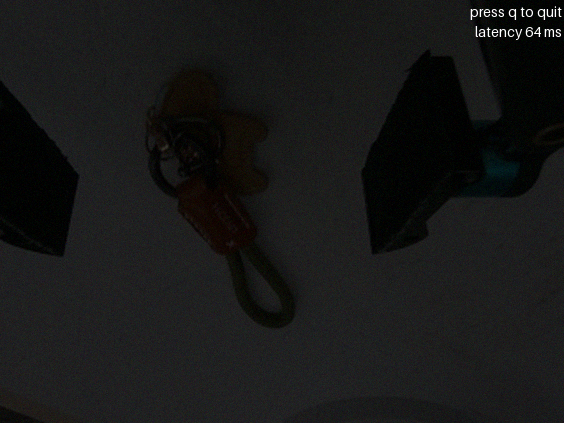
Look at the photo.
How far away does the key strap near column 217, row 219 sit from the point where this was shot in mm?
157 millimetres
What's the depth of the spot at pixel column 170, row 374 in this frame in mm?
249 millimetres
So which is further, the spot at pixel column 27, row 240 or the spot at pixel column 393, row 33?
the spot at pixel column 393, row 33
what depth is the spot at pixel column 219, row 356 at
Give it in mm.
237 millimetres
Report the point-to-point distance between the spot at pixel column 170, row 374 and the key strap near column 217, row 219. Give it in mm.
148 millimetres
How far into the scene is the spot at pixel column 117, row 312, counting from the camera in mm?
215 millimetres
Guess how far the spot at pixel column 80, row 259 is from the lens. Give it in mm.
191 millimetres
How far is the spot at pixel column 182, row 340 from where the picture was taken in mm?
229 millimetres
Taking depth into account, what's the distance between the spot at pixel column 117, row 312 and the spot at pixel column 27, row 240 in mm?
141 millimetres
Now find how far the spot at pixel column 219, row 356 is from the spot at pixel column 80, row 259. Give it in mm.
104 millimetres
